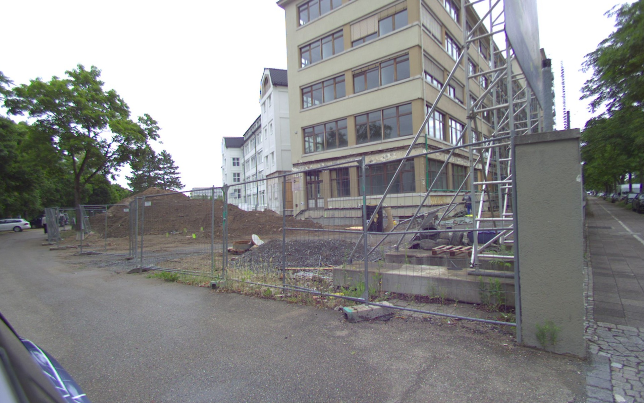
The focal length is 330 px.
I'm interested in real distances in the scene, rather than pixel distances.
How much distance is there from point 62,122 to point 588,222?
30.6 m

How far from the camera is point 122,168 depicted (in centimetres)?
2253

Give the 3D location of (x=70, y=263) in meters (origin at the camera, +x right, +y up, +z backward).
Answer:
(-9.08, -2.25, -12.30)

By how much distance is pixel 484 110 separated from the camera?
463 centimetres

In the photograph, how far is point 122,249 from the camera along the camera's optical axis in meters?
15.8

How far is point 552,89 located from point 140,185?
8782cm

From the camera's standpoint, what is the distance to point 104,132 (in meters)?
24.5

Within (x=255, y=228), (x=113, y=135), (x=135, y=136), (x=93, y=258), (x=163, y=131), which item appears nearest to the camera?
(x=93, y=258)

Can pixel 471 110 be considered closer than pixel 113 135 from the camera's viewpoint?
Yes

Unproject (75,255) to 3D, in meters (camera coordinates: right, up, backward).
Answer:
(-10.50, -2.32, -14.56)

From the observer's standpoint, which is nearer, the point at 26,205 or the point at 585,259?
the point at 585,259

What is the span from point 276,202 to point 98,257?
104 feet

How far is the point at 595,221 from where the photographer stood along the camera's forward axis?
2.82 meters

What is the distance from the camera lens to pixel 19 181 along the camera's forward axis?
99.5 ft

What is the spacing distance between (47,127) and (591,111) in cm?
3776

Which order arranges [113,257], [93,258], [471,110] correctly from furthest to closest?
[93,258], [113,257], [471,110]

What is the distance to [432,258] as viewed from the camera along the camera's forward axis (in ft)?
21.9

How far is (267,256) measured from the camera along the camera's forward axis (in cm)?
975

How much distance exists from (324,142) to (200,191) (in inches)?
934

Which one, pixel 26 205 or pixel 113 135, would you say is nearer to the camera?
pixel 113 135

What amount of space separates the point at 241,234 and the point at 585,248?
18370 millimetres

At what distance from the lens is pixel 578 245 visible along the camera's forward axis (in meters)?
2.85

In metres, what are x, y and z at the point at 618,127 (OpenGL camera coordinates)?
(19.95, 4.67, -22.13)
